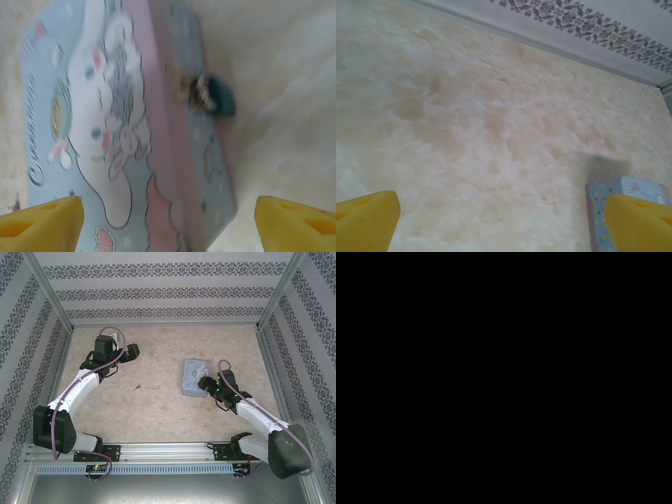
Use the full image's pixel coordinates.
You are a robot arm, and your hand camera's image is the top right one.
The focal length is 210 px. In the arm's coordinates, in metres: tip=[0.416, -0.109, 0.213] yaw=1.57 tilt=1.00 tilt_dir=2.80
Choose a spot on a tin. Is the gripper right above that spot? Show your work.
Tin: at (622, 189)
Where the gripper would land: (426, 219)
Gap right in the picture ≈ 0.269 m
Gap up in the picture ≈ 0.046 m
Picture right, in the arm's axes = (cos(yaw), sin(yaw)) = (cos(1.57), sin(1.57)) = (0.001, 1.000)
Picture up, in the arm's axes = (-sin(yaw), cos(yaw)) = (-1.000, 0.001)
Move = gap right * picture right + gap up * picture up = 0.269 * (0.001, 1.000) + 0.046 * (-1.000, 0.001) = (-0.046, 0.269) m
Goal = tip + move = (0.416, -0.109) + (-0.046, 0.269) = (0.370, 0.160) m
Distance to move = sqrt((-0.046)^2 + 0.269^2) = 0.273 m
Lined up (within 0.02 m)? 0.273 >= 0.02, so no
